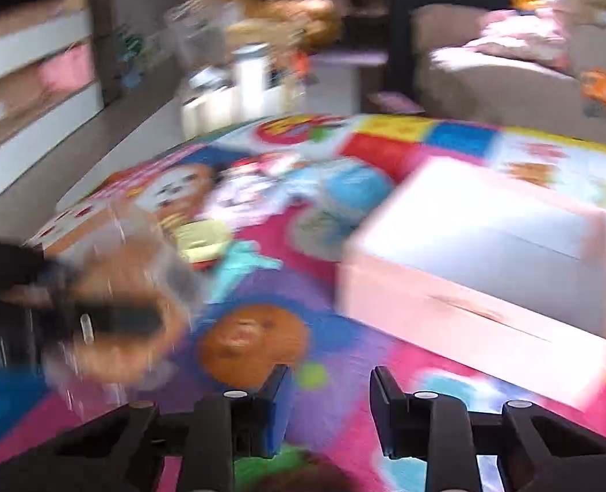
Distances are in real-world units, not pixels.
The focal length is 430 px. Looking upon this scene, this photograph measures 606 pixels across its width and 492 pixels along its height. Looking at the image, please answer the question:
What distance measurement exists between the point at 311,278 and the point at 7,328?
0.947 ft

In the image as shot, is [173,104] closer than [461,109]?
Yes

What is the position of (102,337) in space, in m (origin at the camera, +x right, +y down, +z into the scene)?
(-0.072, 0.032, 0.139)

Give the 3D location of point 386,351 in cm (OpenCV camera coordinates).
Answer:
(6.2, 7.8, 30.8)

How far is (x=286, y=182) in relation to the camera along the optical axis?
1.552 feet

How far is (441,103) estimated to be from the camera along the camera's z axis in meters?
1.650

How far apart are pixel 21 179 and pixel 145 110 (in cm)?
94.4

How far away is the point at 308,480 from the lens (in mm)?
228

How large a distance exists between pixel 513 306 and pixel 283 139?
45.7 cm

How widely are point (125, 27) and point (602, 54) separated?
124.73 inches

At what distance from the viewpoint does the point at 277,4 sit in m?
2.339

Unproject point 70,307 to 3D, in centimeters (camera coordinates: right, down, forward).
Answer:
(-8.2, 2.0, 13.3)

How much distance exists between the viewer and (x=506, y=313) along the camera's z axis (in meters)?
0.247

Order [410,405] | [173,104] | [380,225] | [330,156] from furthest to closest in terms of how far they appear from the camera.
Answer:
[173,104] → [330,156] → [380,225] → [410,405]

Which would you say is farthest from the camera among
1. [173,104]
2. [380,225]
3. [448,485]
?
[173,104]

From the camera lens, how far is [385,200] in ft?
1.419

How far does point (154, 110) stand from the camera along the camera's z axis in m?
2.483

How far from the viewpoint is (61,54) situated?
86.47 inches

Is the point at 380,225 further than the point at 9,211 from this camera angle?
No

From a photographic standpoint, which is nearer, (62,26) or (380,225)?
(380,225)

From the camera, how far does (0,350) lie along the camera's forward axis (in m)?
0.107

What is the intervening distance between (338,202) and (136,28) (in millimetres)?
3477

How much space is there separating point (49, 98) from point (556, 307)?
2.763 meters
